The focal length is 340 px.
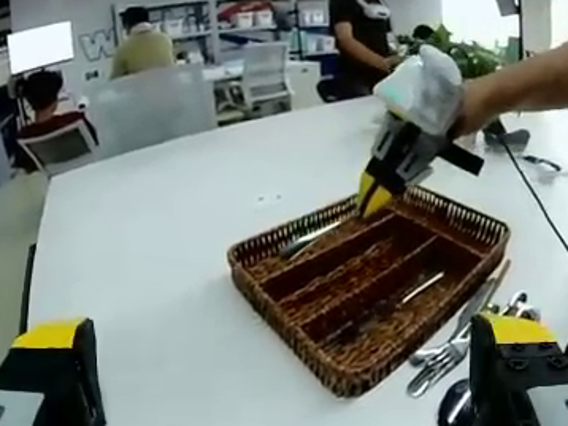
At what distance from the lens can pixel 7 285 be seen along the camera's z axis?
5.039ft

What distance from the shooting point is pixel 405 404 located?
0.937 feet

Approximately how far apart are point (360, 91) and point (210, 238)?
4.485 ft

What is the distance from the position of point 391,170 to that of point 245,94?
8.666 ft

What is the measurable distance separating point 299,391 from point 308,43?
191.79 inches

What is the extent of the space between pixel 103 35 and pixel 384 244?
504.5 cm

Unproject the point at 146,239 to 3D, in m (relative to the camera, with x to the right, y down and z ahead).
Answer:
(-0.247, 0.052, 0.570)

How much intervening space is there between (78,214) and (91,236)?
128 mm

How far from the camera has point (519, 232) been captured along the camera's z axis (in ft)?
1.62

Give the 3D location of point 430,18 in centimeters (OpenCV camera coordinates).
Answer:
(258.1, -327.3, 465.5)

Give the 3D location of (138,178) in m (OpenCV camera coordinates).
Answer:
(-0.384, -0.087, 0.827)

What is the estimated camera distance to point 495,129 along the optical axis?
813 mm

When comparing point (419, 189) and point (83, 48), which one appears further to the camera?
point (83, 48)

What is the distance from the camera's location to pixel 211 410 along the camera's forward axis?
0.952 feet

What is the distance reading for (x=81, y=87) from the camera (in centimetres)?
410.3

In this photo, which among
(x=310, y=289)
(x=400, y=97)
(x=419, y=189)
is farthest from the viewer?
(x=419, y=189)

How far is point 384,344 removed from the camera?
34.8 centimetres

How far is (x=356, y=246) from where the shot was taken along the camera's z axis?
0.48 metres

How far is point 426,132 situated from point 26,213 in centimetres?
318.8

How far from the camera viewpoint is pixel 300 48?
4.06m

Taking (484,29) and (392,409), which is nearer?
(392,409)

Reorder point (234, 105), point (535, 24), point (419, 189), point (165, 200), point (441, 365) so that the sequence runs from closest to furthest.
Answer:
point (441, 365), point (419, 189), point (165, 200), point (234, 105), point (535, 24)

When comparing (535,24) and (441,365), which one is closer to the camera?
(441,365)
